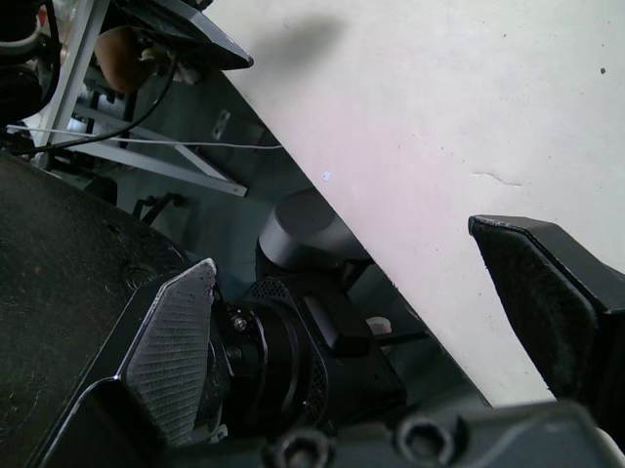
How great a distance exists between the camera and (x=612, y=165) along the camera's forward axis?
122 millimetres

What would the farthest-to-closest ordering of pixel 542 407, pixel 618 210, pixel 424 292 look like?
pixel 424 292 > pixel 618 210 > pixel 542 407

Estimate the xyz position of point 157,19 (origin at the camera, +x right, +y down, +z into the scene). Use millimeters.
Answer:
(-85, -117, 206)

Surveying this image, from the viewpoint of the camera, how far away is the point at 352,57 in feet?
0.69

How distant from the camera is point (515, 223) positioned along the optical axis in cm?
8.4

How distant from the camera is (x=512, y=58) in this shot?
153 mm

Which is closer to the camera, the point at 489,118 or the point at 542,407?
the point at 542,407

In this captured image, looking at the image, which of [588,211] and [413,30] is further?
[413,30]

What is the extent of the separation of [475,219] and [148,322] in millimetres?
84

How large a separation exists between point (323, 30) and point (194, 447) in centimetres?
23.5

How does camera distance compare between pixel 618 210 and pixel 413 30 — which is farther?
pixel 413 30

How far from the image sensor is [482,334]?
13.1 centimetres

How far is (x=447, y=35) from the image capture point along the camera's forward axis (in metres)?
0.17

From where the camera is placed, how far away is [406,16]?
192 millimetres

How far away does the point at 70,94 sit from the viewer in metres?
0.74

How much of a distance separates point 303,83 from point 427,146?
10.0 cm

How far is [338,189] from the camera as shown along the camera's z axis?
0.20 m

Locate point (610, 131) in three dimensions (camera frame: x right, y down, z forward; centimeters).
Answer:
(9.9, -3.4, 12.5)

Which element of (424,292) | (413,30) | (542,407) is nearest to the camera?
(542,407)

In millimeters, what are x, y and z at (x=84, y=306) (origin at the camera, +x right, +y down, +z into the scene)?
(-92, 30, 152)

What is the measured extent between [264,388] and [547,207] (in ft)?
0.51

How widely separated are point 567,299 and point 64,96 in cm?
90.0

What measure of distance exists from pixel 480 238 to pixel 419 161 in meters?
0.08
